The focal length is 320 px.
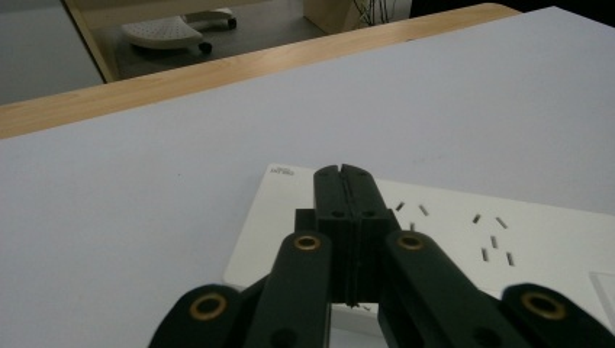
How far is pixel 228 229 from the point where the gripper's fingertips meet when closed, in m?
0.11

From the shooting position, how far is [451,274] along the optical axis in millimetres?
62

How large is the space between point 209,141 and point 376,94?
6.54 inches

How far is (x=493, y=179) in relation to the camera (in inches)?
9.25

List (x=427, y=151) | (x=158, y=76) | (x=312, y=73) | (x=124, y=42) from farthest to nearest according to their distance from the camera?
(x=124, y=42) > (x=158, y=76) > (x=312, y=73) > (x=427, y=151)

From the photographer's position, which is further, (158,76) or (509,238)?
(158,76)

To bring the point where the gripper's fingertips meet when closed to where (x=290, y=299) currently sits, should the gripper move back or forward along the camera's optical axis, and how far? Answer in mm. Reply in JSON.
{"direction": "back", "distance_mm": 56}

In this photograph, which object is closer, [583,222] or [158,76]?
[583,222]

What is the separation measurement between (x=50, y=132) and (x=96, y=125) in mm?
36

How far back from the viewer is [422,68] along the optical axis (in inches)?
13.77

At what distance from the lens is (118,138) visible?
0.846 ft

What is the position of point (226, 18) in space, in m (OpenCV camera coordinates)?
(-0.485, -0.950, 1.908)

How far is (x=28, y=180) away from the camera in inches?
8.84

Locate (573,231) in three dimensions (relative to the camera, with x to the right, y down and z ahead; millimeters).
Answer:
(151, 33, 176)

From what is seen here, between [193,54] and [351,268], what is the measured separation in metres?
1.83

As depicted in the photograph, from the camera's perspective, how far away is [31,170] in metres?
0.23

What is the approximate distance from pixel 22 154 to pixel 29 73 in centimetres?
116.0

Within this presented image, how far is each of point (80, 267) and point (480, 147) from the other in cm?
29.7

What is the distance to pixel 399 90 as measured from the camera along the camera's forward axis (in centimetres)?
31.7

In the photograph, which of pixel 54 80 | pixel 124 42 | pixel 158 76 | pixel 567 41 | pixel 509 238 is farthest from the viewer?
pixel 124 42

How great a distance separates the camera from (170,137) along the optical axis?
0.26 meters

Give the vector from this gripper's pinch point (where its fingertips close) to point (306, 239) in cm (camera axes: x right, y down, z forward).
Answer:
(-1.1, 0.9, -3.8)

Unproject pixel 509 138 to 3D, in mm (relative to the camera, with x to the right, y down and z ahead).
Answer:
(175, -30, 269)

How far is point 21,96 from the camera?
1.11 metres

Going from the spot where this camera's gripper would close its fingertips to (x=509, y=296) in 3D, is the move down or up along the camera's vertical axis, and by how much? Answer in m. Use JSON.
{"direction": "down", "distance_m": 0.017}

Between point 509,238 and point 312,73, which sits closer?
point 509,238

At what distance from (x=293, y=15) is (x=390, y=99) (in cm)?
203.1
